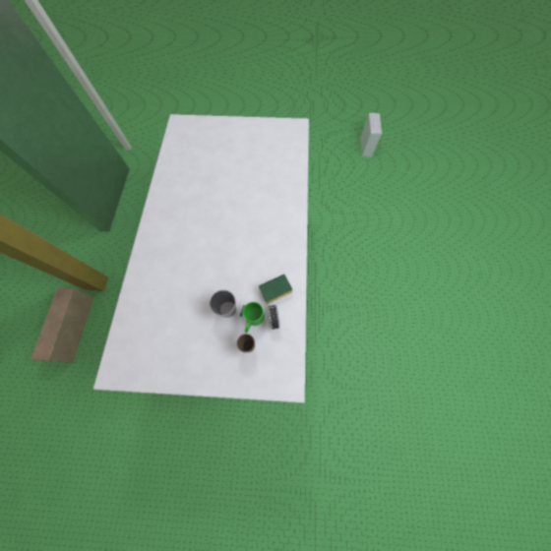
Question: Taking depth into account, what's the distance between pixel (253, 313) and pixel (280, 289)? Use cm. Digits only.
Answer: 13.6

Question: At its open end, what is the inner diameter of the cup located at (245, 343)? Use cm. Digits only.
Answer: 5.6

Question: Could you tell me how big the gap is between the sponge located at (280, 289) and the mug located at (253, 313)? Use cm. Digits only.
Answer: 2.7

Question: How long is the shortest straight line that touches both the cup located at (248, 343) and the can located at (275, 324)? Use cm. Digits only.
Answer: 6.9

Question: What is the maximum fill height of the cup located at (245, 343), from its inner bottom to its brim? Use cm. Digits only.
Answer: 9.2

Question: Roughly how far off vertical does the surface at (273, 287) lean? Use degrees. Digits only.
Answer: 90

